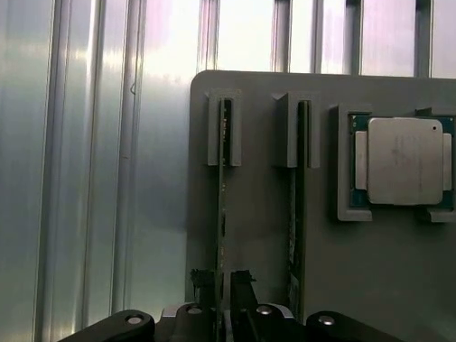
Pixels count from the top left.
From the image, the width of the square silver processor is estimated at 1.6 inches.
